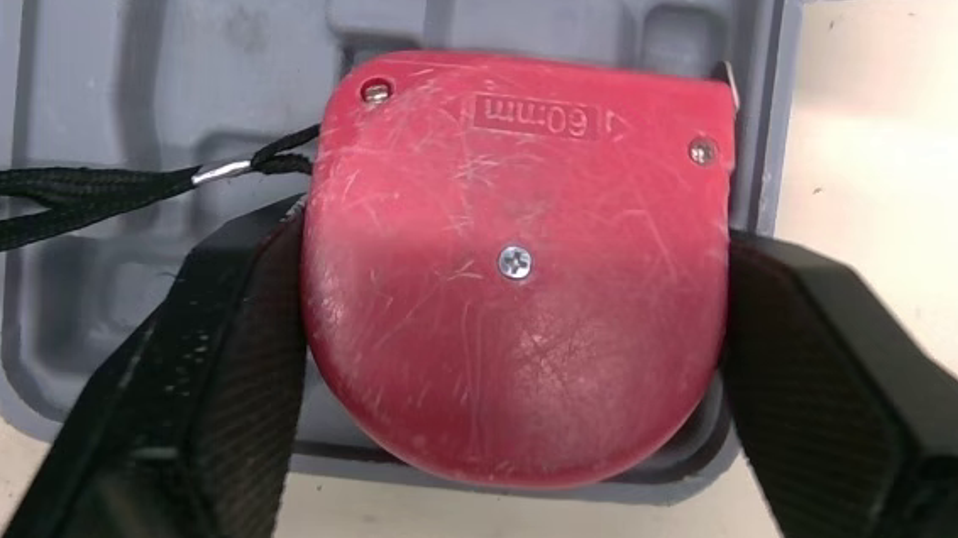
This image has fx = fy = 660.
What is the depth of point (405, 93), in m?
0.092
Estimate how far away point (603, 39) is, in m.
0.100
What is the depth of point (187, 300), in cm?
7.2
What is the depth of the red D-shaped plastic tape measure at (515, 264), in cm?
8.7
